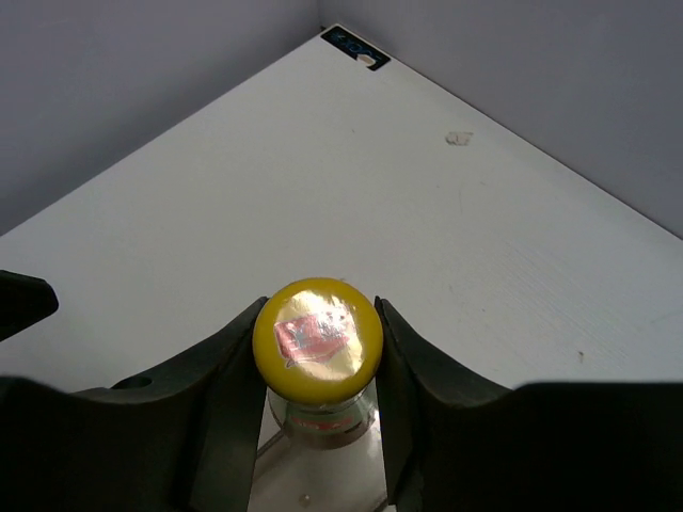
the spot at <43, 177> range from camera: 49 cm
nearer to lens (the spot at <429, 137> / the spot at <323, 345>): the spot at <323, 345>
the spot at <631, 226> observed depth: 42 cm
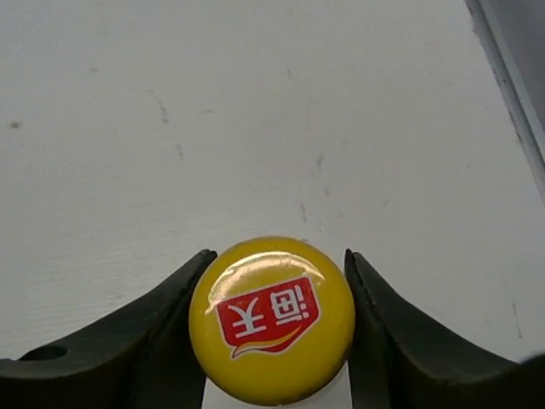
the spot at <477, 18> range from camera: 46 cm
nearer to lens (the spot at <253, 399> / the spot at <23, 50>): the spot at <253, 399>
the spot at <25, 170> observed depth: 38 cm
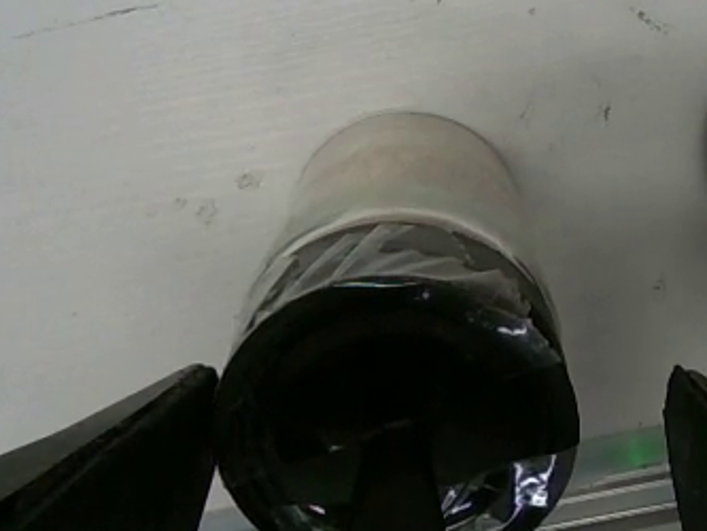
the spot at <402, 266> range from camera: 13 cm
nearer to lens (the spot at <274, 60> / the spot at <370, 277>): the spot at <370, 277>
the spot at <565, 20> observed depth: 21 cm
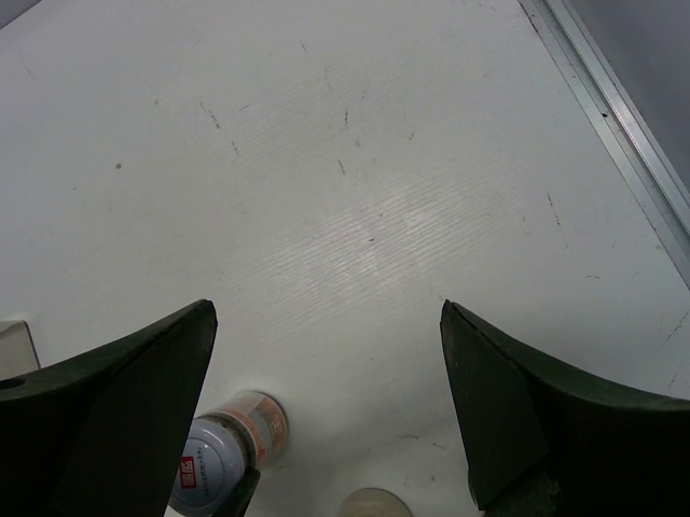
the spot at <115, 274> range from camera: 41 cm
nearer to lens (the spot at <557, 238> / the spot at <270, 92>): the spot at <557, 238>
the spot at <247, 399> observed depth: 34 cm
